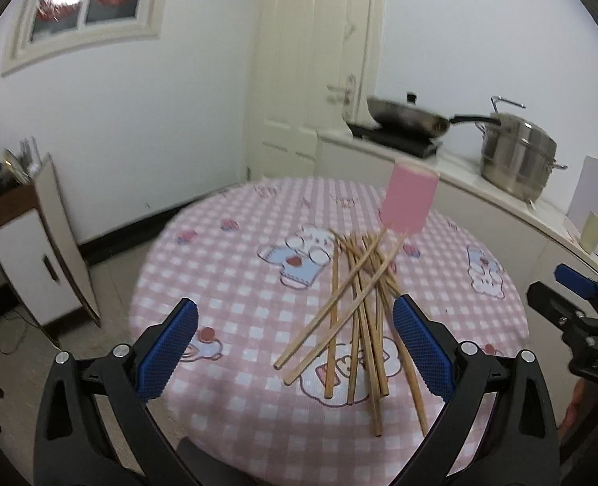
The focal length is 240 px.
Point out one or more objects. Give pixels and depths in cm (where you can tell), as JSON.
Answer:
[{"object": "pink checked cloth", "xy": [230, 297], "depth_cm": 24.0}, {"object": "low cabinet", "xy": [30, 255]}, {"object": "pink cylindrical holder", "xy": [410, 202], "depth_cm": 35.1}, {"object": "closed door", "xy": [313, 86], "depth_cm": 116.3}]

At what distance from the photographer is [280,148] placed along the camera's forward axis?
1519mm

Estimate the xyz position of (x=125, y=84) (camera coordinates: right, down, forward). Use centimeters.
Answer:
(-97.3, -86.9, 88.6)

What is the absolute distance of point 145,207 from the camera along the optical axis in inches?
54.59

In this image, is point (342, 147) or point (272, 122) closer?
point (342, 147)

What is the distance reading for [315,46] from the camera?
1.027m

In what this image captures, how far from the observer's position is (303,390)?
16.9 centimetres

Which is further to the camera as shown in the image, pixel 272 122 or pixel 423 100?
pixel 272 122

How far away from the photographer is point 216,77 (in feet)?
4.212

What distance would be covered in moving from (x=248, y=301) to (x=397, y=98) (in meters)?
1.106

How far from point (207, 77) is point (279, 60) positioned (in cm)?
48.2

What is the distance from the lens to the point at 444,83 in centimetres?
73.4

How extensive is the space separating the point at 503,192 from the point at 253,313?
740mm

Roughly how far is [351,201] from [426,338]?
0.402 m

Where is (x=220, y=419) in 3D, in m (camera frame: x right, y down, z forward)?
(-0.057, 0.132, 0.139)

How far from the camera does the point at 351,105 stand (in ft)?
3.529

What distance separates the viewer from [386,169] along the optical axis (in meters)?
0.633

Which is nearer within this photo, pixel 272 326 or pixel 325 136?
pixel 272 326
